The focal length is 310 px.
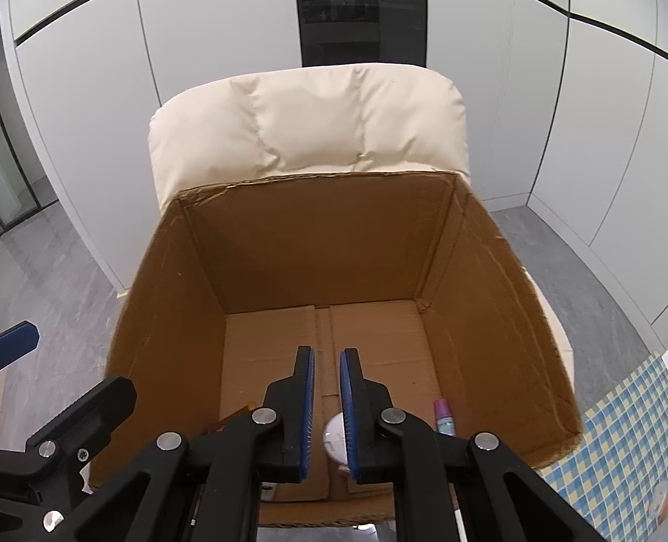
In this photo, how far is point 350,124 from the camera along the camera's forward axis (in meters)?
0.445

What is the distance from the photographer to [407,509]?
0.047 meters

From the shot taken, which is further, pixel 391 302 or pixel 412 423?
pixel 391 302

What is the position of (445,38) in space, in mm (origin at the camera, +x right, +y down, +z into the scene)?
(345, -704, 682)

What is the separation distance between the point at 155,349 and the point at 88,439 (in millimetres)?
168

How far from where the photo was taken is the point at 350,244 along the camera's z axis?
35.3cm

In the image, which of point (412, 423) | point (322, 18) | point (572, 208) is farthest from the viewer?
point (572, 208)

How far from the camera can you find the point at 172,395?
0.763ft

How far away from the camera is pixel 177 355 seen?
0.846 feet

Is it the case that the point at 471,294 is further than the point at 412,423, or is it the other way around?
the point at 471,294

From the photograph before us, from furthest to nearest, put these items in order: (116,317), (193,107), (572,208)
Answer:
(572,208)
(116,317)
(193,107)

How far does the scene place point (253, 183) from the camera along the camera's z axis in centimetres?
28.2

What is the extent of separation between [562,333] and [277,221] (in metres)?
0.348

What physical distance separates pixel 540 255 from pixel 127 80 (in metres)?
1.577

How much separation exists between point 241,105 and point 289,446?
1.534 feet

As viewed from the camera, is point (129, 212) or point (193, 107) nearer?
point (193, 107)

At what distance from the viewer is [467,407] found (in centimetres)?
28.9

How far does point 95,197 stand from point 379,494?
97.8 centimetres

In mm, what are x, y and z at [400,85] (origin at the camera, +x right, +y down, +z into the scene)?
(108, -296, 414)

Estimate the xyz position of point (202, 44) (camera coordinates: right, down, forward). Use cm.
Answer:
(-30.7, -54.6, 53.1)

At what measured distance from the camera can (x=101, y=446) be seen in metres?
0.070

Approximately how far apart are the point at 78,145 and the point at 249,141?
23.30 inches

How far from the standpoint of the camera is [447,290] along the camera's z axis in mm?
357
